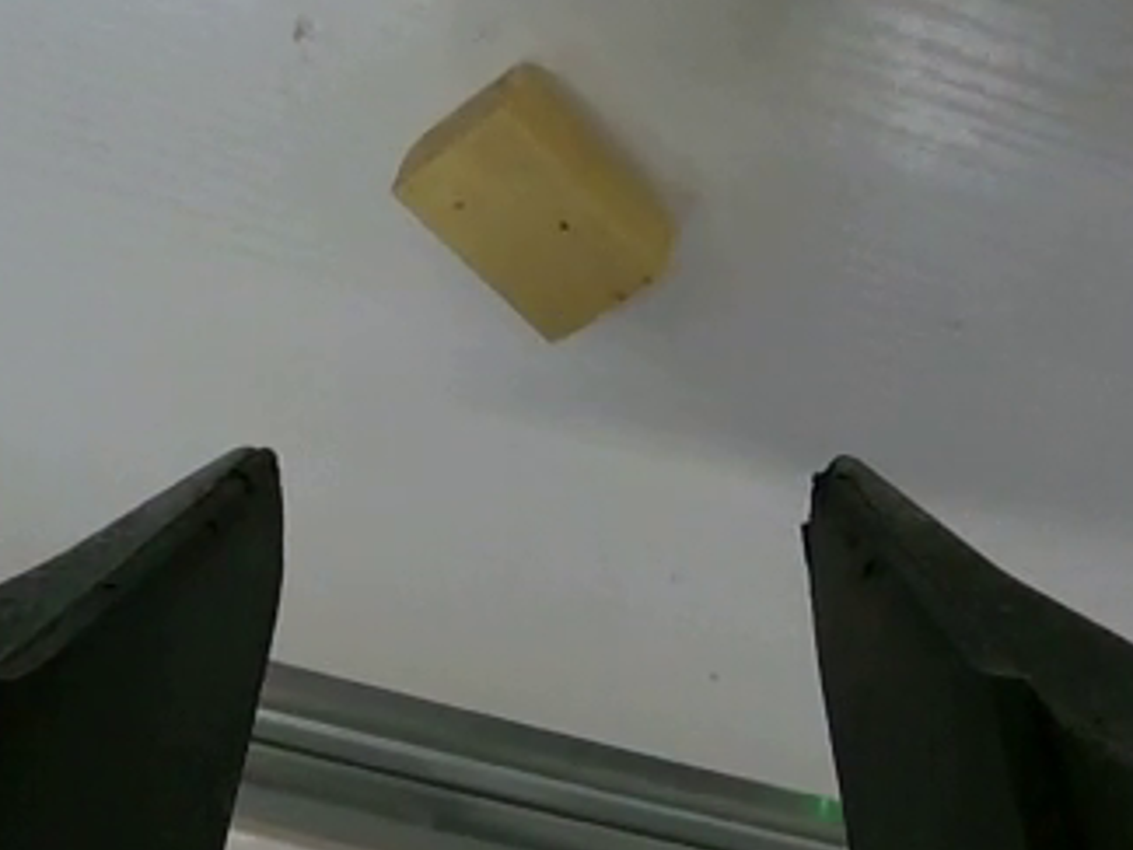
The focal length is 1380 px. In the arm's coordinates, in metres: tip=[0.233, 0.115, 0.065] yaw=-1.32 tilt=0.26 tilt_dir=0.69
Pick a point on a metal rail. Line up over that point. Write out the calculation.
Metal rail: pixel (529, 816)
Where the gripper would land: (588, 264)
Gap right in the image ≈ -0.016 m
Gap up in the image ≈ -0.161 m
Image right, in the arm's axes = (cos(yaw), sin(yaw)) = (cos(-1.32), sin(-1.32)) = (0.248, -0.969)
Image up, in the arm's axes = (-sin(yaw), cos(yaw)) = (0.969, 0.248)
Move = gap right * image right + gap up * image up = -0.016 * (0.248, -0.969) + (-0.161) * (0.969, 0.248) = (-0.160, -0.024) m
Goal = tip + move = (0.233, 0.115) + (-0.160, -0.024) = (0.073, 0.091) m
Length of the move = sqrt((-0.160)^2 + (-0.024)^2) = 0.162 m
Lined up before the move (within 0.02 m)? 0.162 >= 0.02, so no
